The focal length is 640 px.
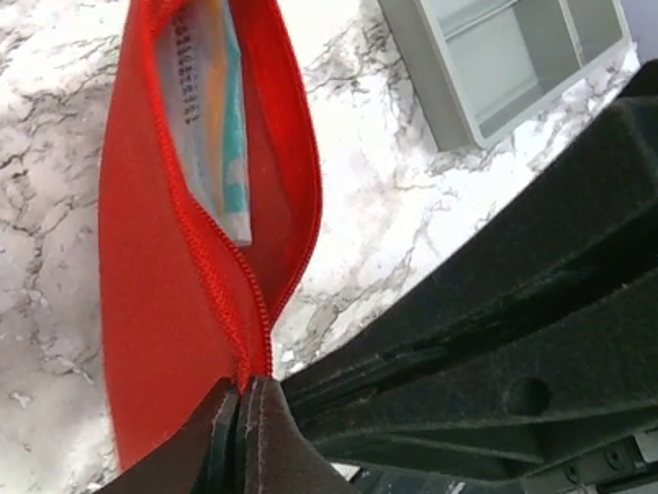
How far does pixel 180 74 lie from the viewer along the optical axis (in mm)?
207

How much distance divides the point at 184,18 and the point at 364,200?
0.665 feet

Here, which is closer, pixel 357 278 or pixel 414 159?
pixel 357 278

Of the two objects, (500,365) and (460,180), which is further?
(460,180)

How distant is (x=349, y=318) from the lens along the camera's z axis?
37.2 cm

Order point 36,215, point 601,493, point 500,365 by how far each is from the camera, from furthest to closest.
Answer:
point 36,215, point 601,493, point 500,365

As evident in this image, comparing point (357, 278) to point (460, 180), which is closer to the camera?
point (357, 278)

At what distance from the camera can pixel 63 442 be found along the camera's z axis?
25.8 centimetres

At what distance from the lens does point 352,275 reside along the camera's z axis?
377 mm

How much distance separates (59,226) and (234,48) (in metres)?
0.119

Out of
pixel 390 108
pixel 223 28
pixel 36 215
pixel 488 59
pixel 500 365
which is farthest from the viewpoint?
pixel 488 59

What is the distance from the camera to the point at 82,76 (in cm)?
28.5

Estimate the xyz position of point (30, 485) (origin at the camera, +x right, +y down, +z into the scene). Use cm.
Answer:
(-12.3, 9.8, 24.6)

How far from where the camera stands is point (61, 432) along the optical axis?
0.258 meters

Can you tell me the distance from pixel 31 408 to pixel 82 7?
0.178 metres

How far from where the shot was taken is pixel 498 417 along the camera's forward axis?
13.1 cm

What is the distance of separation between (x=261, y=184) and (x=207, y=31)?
49 millimetres

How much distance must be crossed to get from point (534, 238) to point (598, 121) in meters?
0.024

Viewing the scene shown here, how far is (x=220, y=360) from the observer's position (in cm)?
15.1

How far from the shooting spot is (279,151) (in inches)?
8.29

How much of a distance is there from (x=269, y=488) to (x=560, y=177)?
0.083 meters

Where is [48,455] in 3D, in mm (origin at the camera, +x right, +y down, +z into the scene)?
(-118, 87, 253)

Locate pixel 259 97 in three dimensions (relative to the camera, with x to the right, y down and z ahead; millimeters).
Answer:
(-23, -48, 213)
